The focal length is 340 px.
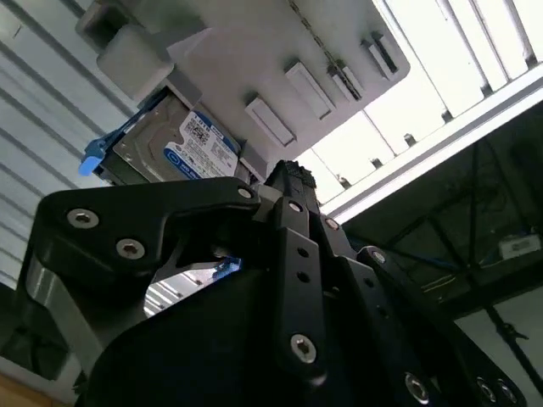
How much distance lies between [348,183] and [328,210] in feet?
0.132

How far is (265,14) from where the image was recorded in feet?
0.911

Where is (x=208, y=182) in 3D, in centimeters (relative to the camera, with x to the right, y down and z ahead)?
(-1.9, -0.6, 10.7)

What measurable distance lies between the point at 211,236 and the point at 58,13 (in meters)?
0.299

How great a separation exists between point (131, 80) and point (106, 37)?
126 millimetres

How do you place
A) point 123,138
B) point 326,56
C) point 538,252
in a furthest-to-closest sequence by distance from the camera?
point 538,252 → point 326,56 → point 123,138

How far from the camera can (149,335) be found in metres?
0.061

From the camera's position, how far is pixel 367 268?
0.102 meters

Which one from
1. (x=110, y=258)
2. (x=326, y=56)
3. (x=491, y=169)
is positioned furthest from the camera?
(x=491, y=169)

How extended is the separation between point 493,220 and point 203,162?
4.817ft

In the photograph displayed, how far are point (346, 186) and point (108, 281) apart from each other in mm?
333

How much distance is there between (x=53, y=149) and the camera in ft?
1.170

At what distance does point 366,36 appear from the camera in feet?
0.935

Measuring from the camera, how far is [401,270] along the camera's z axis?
116mm

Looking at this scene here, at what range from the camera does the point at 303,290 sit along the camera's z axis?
0.256 feet

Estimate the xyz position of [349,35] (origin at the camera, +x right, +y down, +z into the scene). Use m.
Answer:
(0.068, -0.142, 0.285)

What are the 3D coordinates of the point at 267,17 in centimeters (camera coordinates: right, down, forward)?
(-0.2, -15.4, 27.9)

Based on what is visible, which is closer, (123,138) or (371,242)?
(123,138)

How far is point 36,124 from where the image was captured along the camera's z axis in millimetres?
342

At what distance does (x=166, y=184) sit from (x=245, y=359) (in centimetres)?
5.3

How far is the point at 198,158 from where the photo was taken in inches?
10.03

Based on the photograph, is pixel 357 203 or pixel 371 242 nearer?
pixel 357 203

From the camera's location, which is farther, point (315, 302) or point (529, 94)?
point (529, 94)
